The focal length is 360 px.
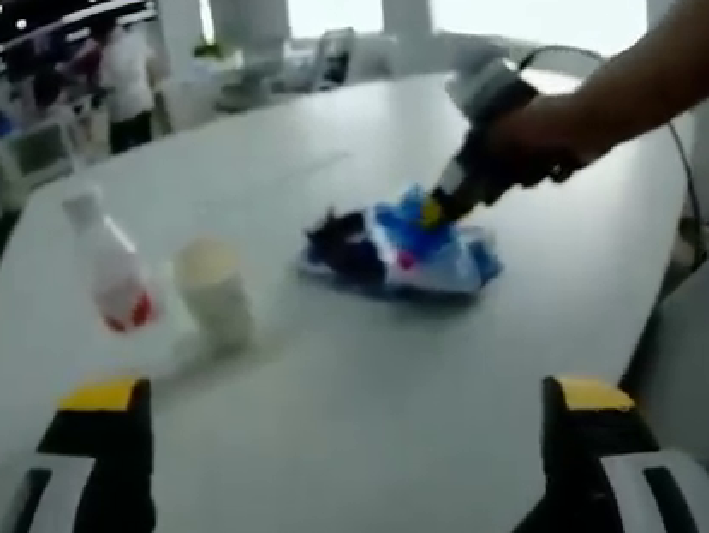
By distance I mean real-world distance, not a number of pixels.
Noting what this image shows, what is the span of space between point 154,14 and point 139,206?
5.648 m

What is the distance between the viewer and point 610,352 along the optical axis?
0.263 meters

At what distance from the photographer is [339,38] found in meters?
2.506

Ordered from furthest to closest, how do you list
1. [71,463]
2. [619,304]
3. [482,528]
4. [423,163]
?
[423,163]
[619,304]
[71,463]
[482,528]

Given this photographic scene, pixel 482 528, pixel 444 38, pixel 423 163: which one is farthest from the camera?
pixel 444 38

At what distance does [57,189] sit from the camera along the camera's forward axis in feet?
2.305

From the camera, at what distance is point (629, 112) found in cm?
18.8

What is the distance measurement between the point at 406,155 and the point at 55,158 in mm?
2179

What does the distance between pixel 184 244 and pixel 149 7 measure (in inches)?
238.27

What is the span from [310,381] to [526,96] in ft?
0.960

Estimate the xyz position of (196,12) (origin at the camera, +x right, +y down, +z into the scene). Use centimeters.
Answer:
(-236.1, -372.2, 406.7)

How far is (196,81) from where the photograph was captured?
8.458ft

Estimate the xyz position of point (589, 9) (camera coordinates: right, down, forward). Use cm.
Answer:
(149.5, -152.9, 146.8)

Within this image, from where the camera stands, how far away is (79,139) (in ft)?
5.559

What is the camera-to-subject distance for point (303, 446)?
23.5 cm

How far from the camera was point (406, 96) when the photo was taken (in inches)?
41.50

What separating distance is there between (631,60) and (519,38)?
249.0 centimetres

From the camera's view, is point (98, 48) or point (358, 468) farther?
point (98, 48)

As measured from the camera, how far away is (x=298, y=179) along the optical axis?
59.5 centimetres

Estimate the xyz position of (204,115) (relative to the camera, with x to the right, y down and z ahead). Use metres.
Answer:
(-1.283, -1.269, 2.730)

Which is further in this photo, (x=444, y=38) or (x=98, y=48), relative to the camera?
(x=444, y=38)

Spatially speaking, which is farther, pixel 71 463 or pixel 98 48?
pixel 98 48

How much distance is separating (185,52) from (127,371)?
5.636 m
